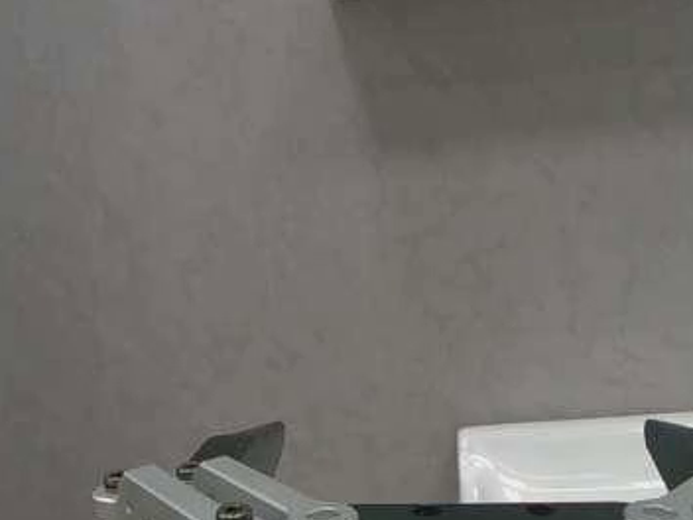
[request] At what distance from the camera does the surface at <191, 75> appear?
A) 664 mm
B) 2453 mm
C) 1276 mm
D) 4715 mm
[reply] A
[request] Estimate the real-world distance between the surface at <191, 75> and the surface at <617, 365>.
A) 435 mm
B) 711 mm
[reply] A
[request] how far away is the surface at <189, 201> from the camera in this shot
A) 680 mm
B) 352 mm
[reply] A
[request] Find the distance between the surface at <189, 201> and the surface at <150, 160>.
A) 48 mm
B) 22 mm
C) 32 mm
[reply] A
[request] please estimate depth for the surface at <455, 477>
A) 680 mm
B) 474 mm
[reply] A
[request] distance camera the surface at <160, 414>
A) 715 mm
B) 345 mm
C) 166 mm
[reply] A
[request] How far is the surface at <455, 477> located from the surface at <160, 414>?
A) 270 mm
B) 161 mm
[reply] A
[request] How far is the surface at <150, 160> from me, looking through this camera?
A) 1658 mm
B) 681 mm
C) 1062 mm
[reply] B
